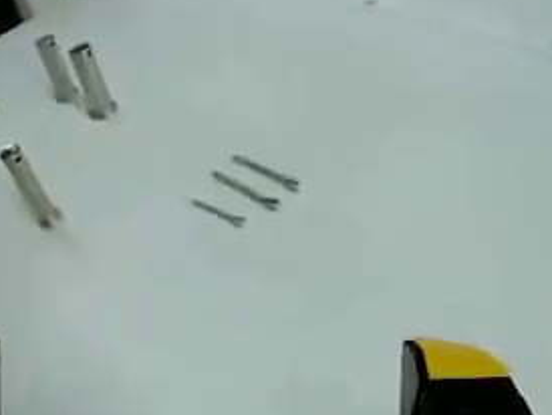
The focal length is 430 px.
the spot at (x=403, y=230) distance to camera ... 23.9 centimetres
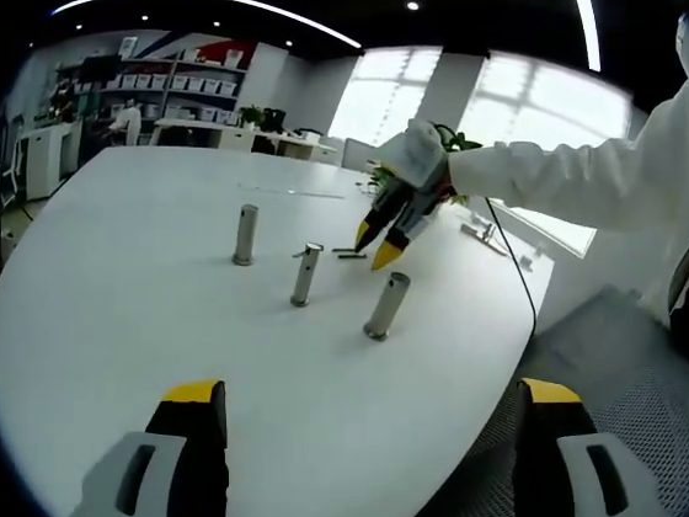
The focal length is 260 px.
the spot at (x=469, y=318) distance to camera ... 33.1 centimetres
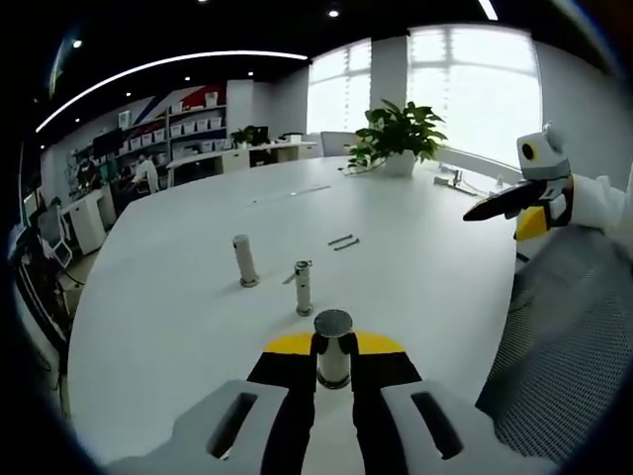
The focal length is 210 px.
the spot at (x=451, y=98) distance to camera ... 171.3 centimetres
